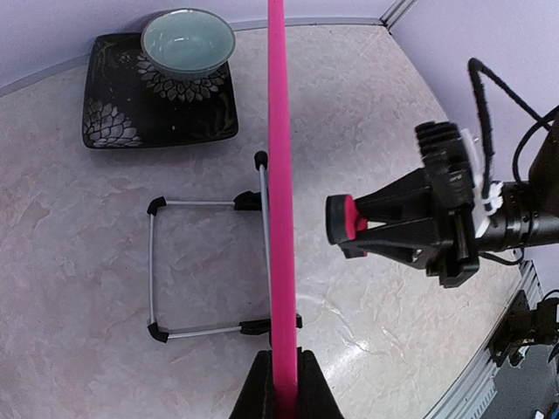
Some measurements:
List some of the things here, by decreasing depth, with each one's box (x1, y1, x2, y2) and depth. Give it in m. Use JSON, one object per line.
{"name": "light blue bowl", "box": [141, 9, 236, 80], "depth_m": 0.366}
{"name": "black square plate", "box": [82, 33, 238, 149], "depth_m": 0.344}

